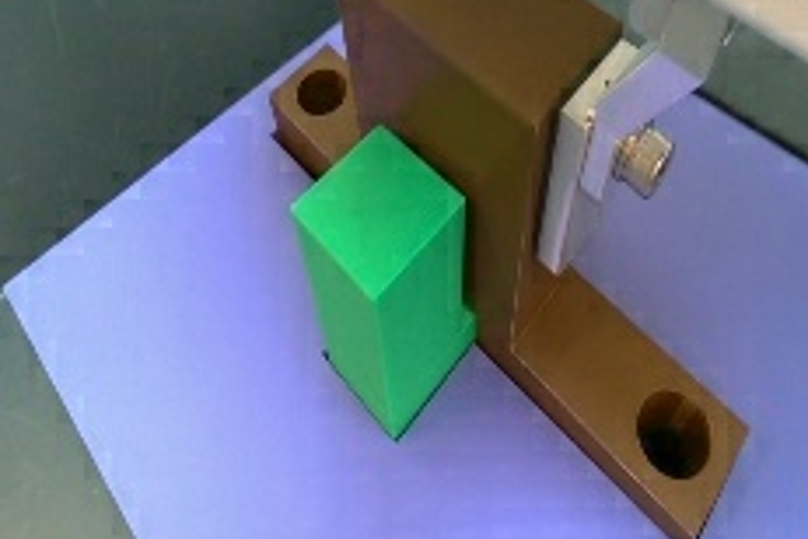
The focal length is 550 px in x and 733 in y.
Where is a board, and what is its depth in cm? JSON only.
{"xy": [211, 334], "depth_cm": 17.7}
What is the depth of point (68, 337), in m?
0.18
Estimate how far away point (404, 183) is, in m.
0.14
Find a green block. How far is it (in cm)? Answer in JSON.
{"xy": [379, 281], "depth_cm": 12.2}
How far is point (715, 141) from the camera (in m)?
0.21
